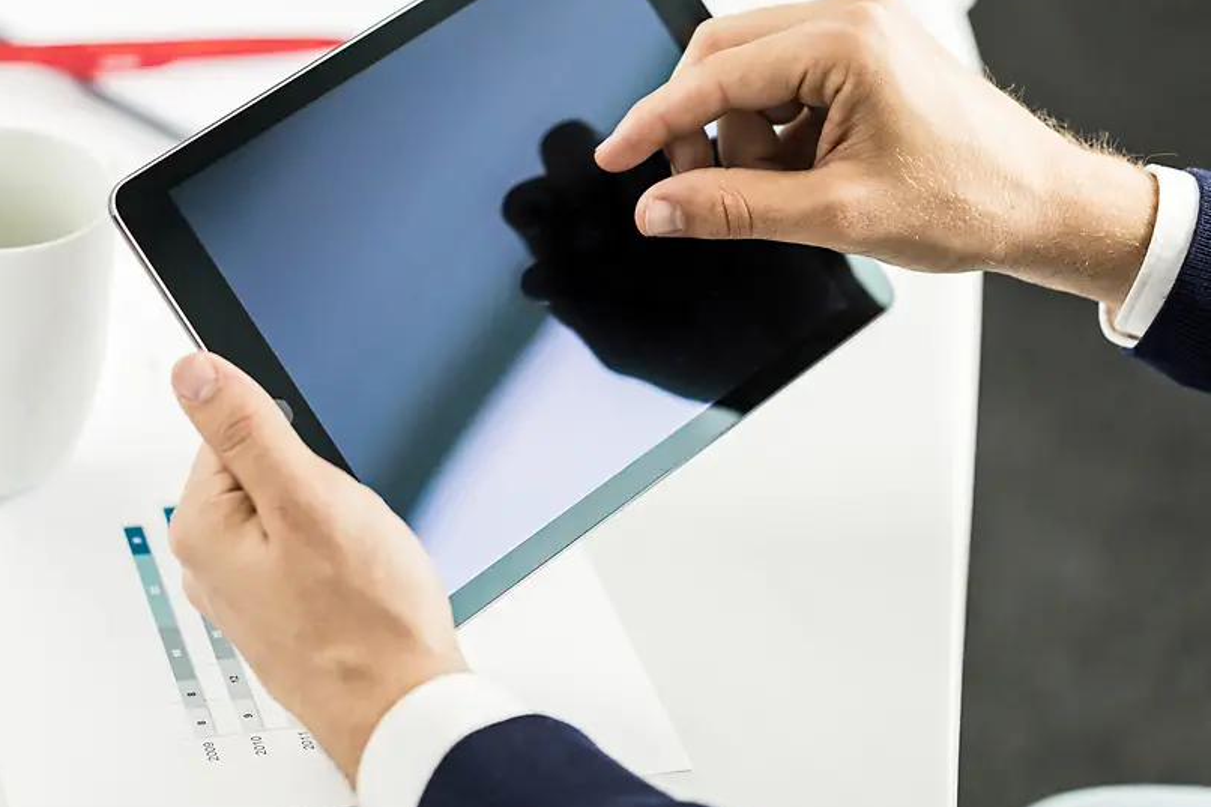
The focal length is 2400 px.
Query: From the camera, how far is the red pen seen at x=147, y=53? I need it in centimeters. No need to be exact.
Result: 86 cm
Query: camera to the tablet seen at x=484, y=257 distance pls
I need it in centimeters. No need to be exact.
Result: 73 cm
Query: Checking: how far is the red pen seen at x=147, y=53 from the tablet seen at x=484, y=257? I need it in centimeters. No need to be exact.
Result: 19 cm
